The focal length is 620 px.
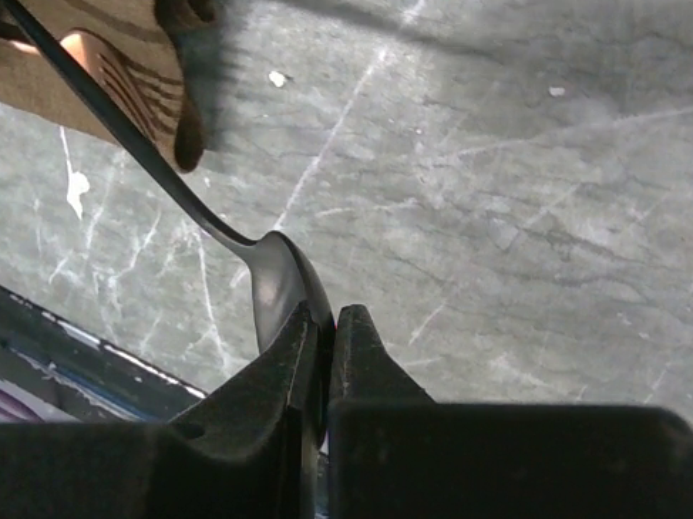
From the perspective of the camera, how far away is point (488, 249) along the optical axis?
0.744 feet

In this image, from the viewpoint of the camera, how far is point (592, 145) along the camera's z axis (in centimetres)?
18.6

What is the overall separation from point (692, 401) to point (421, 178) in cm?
13.0

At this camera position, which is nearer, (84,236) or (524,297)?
(524,297)

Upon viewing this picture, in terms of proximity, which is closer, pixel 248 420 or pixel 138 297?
pixel 248 420

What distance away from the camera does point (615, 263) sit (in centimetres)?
20.7

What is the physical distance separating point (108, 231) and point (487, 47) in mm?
228

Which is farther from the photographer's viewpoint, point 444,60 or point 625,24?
point 444,60

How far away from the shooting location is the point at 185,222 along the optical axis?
11.65 inches

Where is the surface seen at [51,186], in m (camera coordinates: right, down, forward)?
(-0.156, -0.039, 0.328)

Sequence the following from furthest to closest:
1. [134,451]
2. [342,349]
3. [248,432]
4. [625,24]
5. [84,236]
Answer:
[84,236], [625,24], [342,349], [248,432], [134,451]

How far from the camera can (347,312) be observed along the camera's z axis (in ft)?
0.437

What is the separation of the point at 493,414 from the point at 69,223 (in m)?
0.348

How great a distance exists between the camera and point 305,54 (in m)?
0.212

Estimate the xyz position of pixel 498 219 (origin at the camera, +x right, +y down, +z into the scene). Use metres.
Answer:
(0.054, -0.014, 0.217)

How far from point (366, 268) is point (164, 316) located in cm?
14.9

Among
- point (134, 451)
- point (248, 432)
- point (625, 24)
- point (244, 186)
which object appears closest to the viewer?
point (134, 451)

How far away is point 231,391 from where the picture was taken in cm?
9.0

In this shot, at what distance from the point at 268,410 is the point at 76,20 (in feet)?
0.627

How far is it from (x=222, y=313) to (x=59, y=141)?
117 millimetres

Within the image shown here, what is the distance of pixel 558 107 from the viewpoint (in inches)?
7.26

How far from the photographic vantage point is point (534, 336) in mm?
242

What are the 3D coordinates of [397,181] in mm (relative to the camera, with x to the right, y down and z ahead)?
(19, -29, 227)
